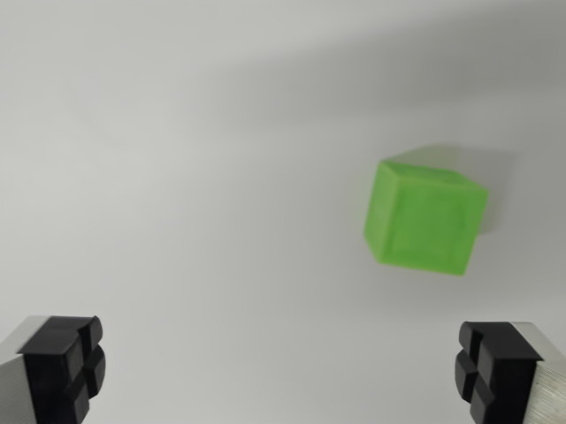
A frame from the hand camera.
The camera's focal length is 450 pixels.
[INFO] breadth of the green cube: 7.0 centimeters
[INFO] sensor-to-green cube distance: 26.3 centimeters
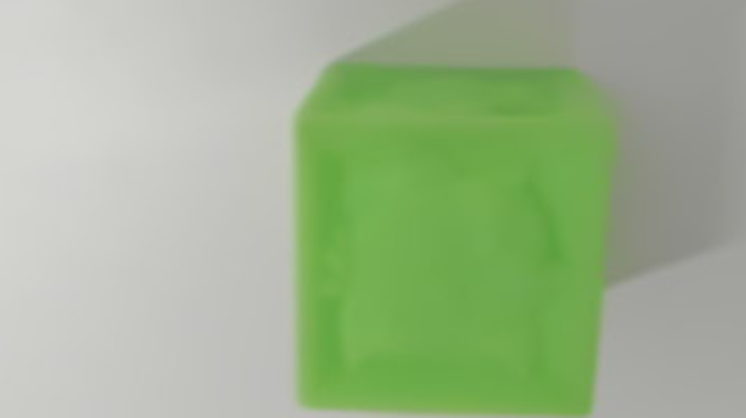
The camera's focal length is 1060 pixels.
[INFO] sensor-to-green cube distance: 17.7 centimeters
